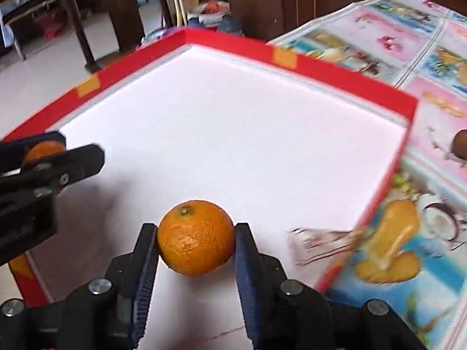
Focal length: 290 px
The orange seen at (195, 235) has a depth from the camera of 0.105 metres.
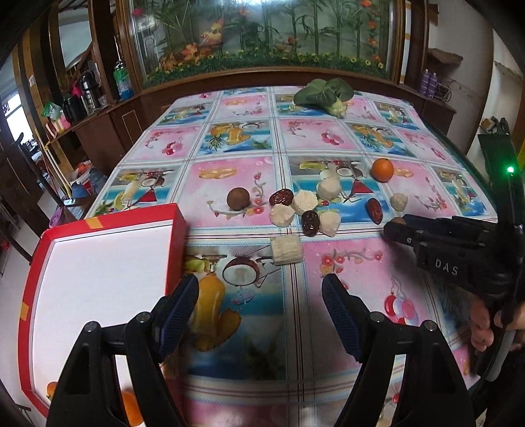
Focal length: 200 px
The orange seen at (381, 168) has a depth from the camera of 0.230 metres.
